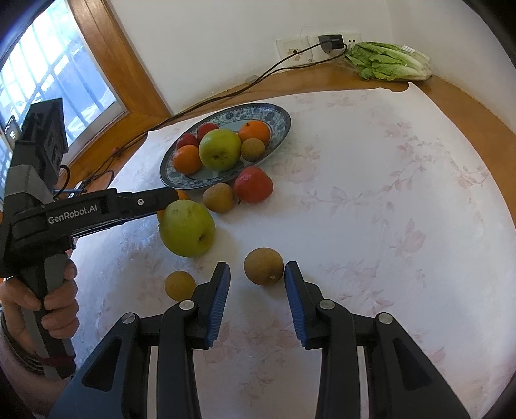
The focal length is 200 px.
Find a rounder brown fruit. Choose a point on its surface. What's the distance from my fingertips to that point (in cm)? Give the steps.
Where the fingertips would meet: pixel (259, 271), depth: about 12.9 cm
Rounder brown fruit: pixel (263, 266), depth: about 11.7 cm
Ahead = object depth - fingertip depth = 11.7 - 12.9 = -1.2 cm
Right of the fingertips: about 0.2 cm
Down from the fingertips: about -0.7 cm
Straight-line distance = sqrt(ahead^2 + right^2 + down^2) = sqrt((-1.2)^2 + 0.2^2 + (-0.7)^2) = 1.4 cm
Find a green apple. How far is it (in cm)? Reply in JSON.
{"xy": [187, 227], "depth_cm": 13.8}
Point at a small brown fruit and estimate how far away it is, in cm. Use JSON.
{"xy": [180, 285], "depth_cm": 13.0}
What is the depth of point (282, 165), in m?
0.193
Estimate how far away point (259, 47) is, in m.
0.373
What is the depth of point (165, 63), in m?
0.347
